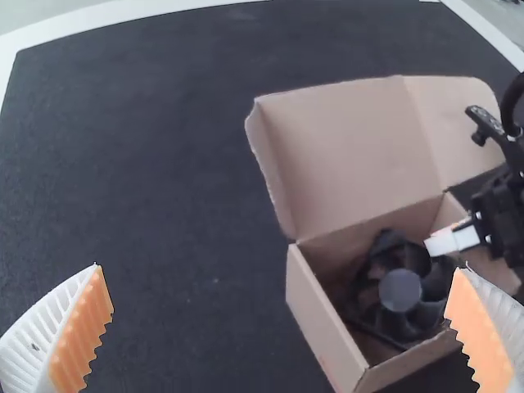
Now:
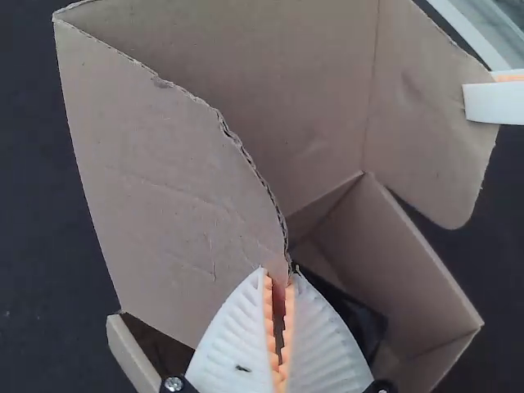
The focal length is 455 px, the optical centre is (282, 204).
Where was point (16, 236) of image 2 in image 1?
[227, 235]
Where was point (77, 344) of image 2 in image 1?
[263, 300]
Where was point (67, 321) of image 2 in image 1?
[259, 286]
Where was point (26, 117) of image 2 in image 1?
[232, 164]
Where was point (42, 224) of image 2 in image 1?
[246, 230]
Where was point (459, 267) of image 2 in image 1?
out of view
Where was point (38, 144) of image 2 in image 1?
[243, 182]
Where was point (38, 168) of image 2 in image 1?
[243, 196]
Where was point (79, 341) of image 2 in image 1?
[265, 299]
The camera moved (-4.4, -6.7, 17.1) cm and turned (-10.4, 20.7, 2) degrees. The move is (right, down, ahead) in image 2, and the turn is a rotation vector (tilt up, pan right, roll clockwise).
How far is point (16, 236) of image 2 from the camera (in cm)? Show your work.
Same point in image 1: (227, 235)
Lens distortion: too large to triangulate
Depth ≈ 26.0 cm
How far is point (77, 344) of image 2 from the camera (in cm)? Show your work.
Same point in image 1: (263, 300)
Lens distortion: too large to triangulate
Depth ≈ 24.2 cm
